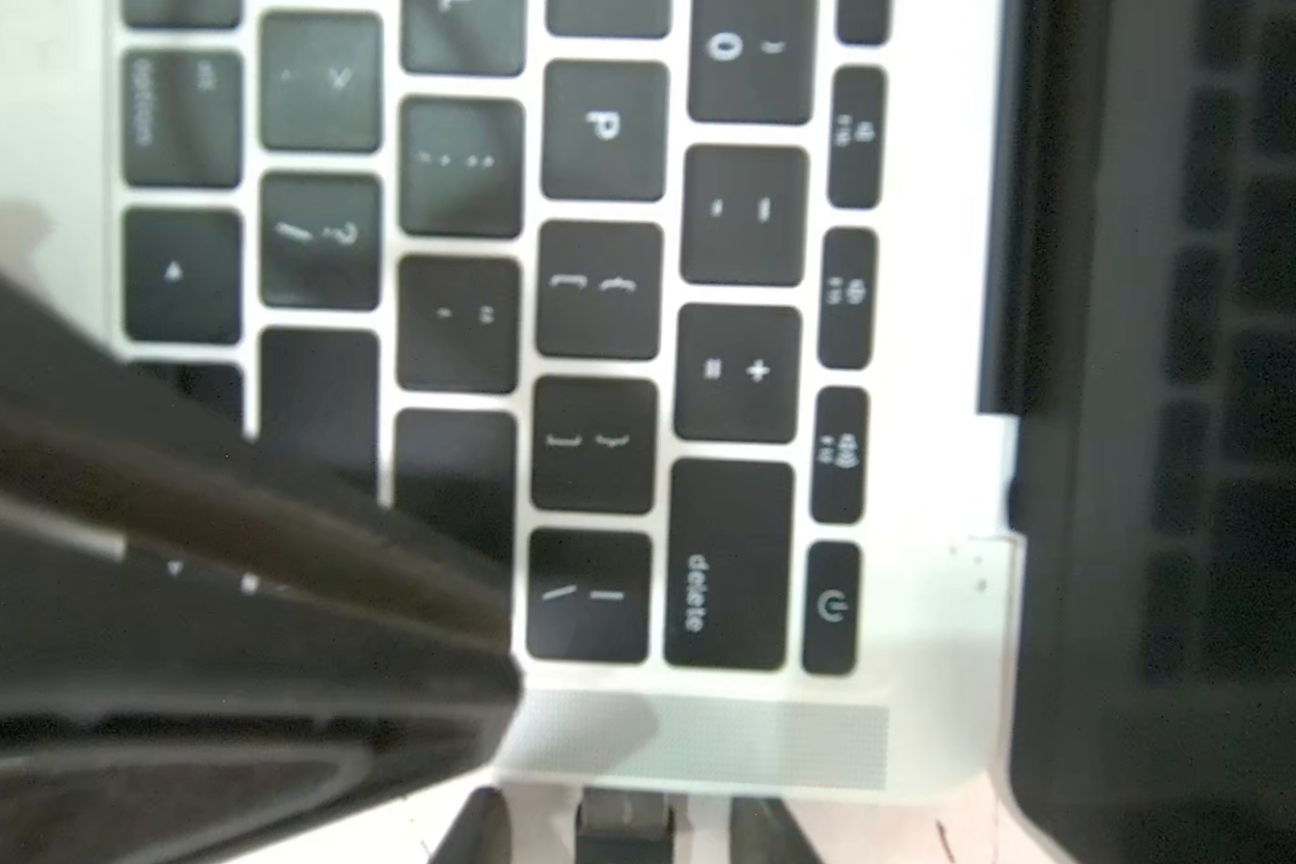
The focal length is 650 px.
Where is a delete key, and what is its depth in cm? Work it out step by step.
Pixel: (730, 567)
Edges: (724, 667), (732, 463)
Apparent span = sqrt((732 - 724)^2 + (667 - 463)^2) = 204 px
Actual span ≈ 2.6 cm
Distance = focal length * actual span / apparent span = 650 * 2.6 / 204 = 8.3 cm
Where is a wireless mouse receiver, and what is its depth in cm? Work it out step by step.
Pixel: (624, 832)
Edges: (575, 830), (675, 837)
Apparent span = sqrt((675 - 575)^2 + (837 - 830)^2) = 100 px
Actual span ≈ 1.4 cm
Distance = focal length * actual span / apparent span = 650 * 1.4 / 100 = 9.1 cm
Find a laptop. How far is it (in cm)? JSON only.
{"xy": [940, 649], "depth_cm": 8.8}
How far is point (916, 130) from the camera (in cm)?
8.2
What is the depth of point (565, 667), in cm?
8.9
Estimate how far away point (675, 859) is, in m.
0.096
